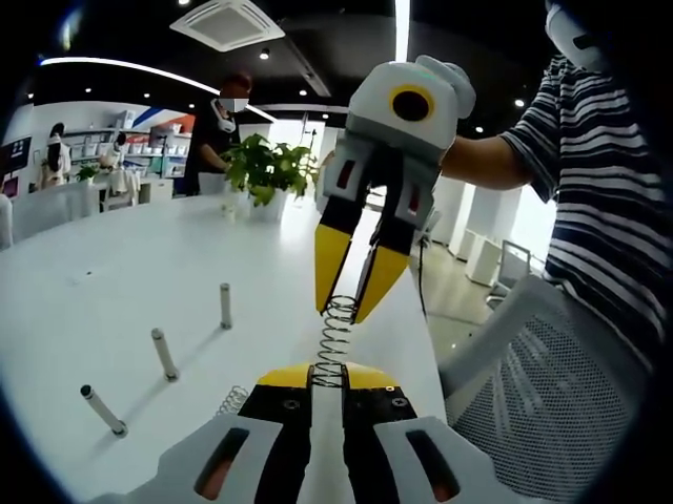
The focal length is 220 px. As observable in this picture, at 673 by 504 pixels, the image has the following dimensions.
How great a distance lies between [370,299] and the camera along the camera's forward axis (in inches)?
4.81

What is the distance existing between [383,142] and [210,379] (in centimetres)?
25.1

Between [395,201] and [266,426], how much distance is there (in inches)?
5.51

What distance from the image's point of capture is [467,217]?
424.6 centimetres

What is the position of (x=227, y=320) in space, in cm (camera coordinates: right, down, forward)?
(-12.5, 7.2, 23.9)

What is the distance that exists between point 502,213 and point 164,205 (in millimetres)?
5615

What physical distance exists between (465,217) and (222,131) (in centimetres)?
495.1

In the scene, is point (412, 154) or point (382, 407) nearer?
point (382, 407)

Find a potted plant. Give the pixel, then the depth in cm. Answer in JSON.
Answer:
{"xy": [264, 169], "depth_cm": 73.4}

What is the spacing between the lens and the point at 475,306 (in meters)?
2.492

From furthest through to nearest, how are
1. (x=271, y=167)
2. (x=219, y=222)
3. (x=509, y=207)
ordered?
1. (x=509, y=207)
2. (x=271, y=167)
3. (x=219, y=222)

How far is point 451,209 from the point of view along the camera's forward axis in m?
4.858

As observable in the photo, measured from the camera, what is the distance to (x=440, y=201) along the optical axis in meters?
4.886

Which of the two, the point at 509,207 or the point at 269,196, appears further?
the point at 509,207

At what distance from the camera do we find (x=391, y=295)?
0.411 metres

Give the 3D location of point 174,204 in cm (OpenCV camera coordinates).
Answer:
(-76.2, -27.2, 84.7)

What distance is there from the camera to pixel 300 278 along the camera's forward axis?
0.407 metres

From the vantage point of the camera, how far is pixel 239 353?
0.209 metres
